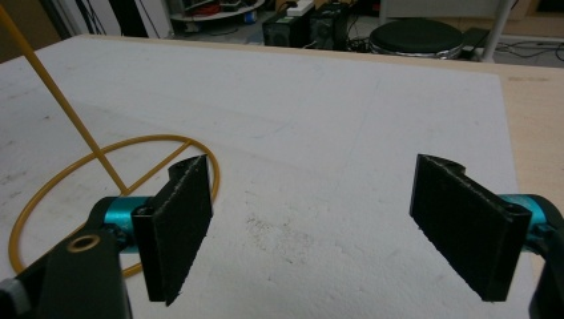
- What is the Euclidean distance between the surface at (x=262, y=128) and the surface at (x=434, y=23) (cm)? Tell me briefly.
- About 109.2 centimetres apart.
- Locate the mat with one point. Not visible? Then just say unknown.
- (x=319, y=133)
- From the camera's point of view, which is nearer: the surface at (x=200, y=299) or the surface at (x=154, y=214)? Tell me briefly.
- The surface at (x=154, y=214) sits closer.
